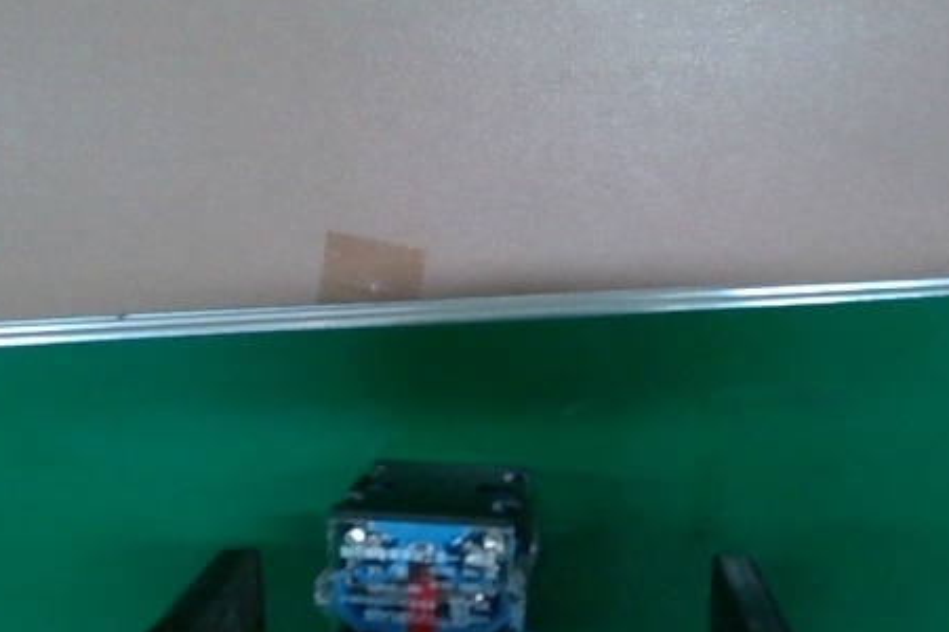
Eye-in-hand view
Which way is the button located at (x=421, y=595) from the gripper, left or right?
The answer is left.

